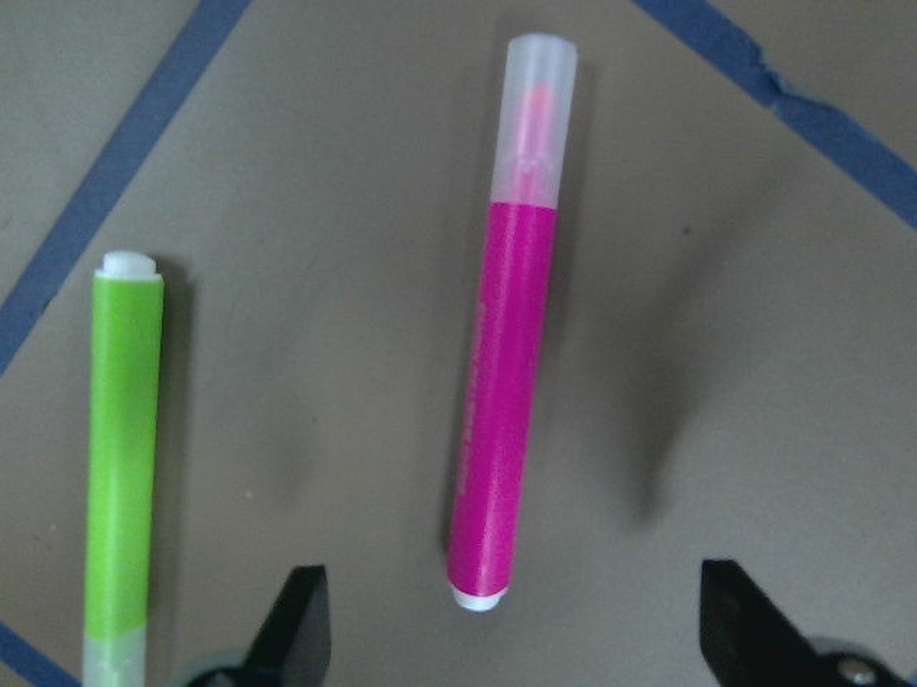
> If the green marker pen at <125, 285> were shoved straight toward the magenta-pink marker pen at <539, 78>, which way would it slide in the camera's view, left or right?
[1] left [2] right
[2] right
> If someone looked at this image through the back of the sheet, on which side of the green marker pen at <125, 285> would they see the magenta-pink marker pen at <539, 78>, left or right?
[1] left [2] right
[1] left
